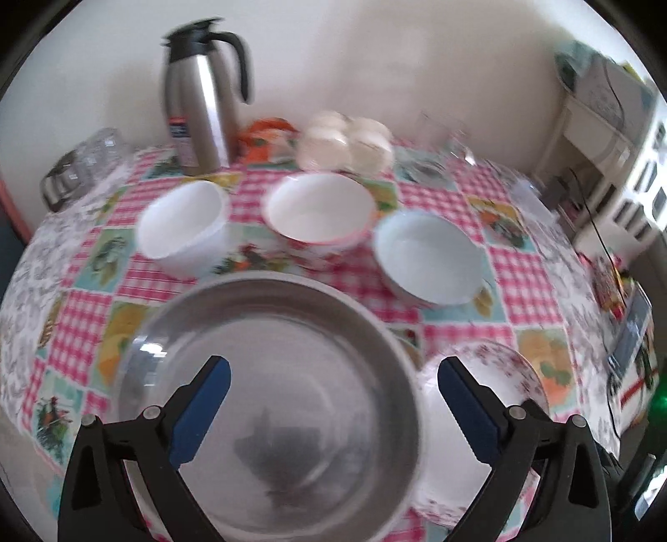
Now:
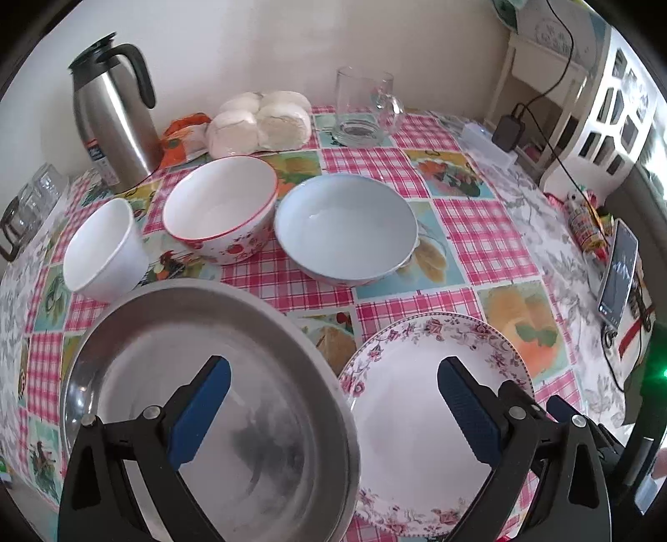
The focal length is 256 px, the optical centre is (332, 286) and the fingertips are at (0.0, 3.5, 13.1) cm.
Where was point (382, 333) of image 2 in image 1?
[443, 351]
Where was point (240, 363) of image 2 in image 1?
[330, 360]
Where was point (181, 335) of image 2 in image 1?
[271, 324]
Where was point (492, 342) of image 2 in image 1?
[523, 371]
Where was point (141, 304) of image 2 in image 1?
[238, 287]
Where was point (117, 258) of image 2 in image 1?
[205, 237]
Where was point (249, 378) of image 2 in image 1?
[336, 375]
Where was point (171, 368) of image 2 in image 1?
[254, 354]
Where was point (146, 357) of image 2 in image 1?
[230, 337]
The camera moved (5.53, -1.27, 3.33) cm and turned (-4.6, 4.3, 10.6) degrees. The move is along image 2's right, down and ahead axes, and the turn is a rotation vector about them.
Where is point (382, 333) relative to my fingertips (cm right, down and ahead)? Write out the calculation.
Match in image 1: (443, 351)
Lens distortion: too large to triangulate
Depth by eye ≈ 17.7 cm
Right of the camera ≈ 3.6 cm
Down from the camera ≈ 3.3 cm
Offset = (right, down, depth) − fingertips = (3.6, 3.3, 17.7) − (0.0, 3.5, 13.1) = (3.6, -0.2, 4.6) cm
Between the fingers? no
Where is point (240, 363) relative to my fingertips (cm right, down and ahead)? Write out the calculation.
Match in image 1: (330, 360)
Lens distortion: too large to triangulate
Depth by eye ≈ 15.8 cm
Right of the camera ≈ -6.1 cm
Down from the camera ≈ 5.1 cm
Offset = (right, down, depth) − fingertips = (-6.1, 5.1, 15.8) − (0.0, 3.5, 13.1) = (-6.1, 1.6, 2.7) cm
Between the fingers? no
